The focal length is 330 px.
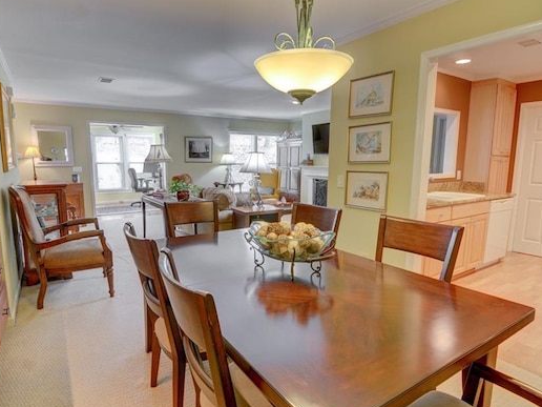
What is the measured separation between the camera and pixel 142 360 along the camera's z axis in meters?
2.13

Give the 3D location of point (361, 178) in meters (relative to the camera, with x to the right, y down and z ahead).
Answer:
(0.86, -0.24, 3.18)

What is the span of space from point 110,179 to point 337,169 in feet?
27.8

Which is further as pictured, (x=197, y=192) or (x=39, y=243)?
(x=197, y=192)

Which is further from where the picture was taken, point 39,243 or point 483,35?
point 39,243

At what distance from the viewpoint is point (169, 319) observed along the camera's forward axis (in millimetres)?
1316

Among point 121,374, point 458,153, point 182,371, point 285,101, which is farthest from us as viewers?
point 285,101

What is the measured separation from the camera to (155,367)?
1863 millimetres

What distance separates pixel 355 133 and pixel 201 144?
5.67 m

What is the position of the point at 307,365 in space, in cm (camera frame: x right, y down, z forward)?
(9, 43, 88)

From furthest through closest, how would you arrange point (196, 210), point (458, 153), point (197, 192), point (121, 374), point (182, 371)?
1. point (197, 192)
2. point (458, 153)
3. point (196, 210)
4. point (121, 374)
5. point (182, 371)

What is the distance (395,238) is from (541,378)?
4.33ft

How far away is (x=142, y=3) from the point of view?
2.39 metres

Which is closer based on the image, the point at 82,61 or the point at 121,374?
the point at 121,374

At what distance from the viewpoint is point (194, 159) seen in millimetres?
8137

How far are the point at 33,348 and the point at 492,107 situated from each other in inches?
214

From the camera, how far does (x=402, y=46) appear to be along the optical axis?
2.79 meters

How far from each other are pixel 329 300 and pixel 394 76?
2274 millimetres

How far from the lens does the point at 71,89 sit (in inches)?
207

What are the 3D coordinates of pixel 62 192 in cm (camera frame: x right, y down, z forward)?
(-235, -12, 357)

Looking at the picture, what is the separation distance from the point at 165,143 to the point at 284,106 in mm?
2893

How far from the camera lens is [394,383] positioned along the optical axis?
0.82 metres

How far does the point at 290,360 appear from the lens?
90 centimetres
